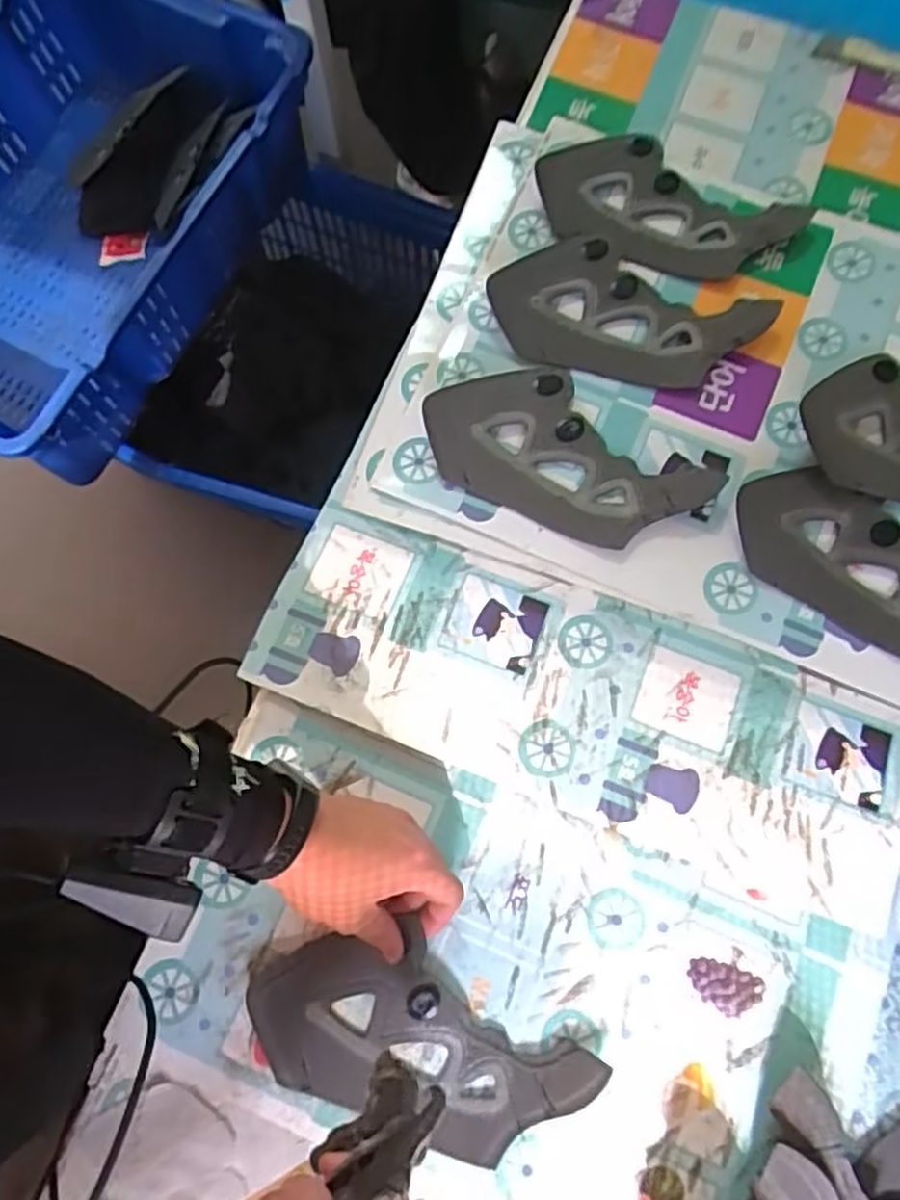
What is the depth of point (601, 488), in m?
0.568
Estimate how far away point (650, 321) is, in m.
0.609
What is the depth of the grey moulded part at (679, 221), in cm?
64.5
